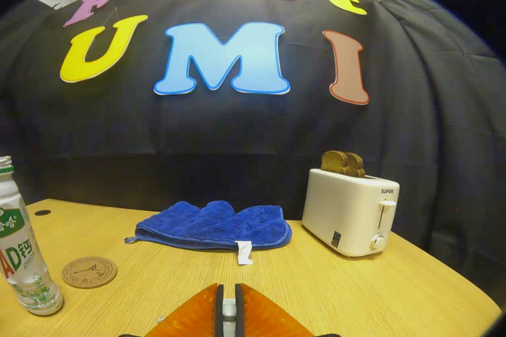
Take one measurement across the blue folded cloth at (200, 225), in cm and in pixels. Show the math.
Physical span ≈ 30.4 cm
Opposite edges: (136, 225), (288, 225)
Span in the image = 288 − 136 = 152 px
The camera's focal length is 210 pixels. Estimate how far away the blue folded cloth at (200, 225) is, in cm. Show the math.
Distance = focal length × physical span ÷ span in the image = 210 × 30.4 ÷ 152 = 42.0 cm
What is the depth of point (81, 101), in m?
0.491
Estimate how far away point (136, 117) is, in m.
0.515
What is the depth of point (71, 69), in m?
0.434
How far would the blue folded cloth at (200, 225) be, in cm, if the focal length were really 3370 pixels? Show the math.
Distance = focal length × physical span ÷ span in the image = 3370 × 30.4 ÷ 152 = 674.0 cm
